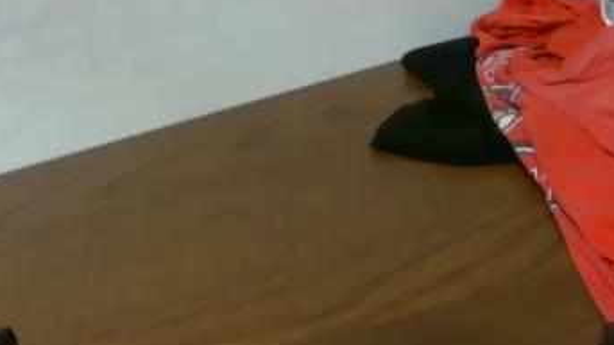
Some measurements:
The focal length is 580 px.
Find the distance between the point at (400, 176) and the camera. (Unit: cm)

About 44 centimeters.

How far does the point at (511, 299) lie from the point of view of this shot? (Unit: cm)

Approximately 32 centimeters.

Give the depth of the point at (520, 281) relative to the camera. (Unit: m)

Approximately 0.33 meters.

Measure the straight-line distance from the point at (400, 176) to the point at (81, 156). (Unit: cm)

35 centimeters

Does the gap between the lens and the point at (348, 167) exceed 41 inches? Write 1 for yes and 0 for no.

0

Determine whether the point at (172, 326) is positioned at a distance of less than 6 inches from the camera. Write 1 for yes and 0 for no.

0

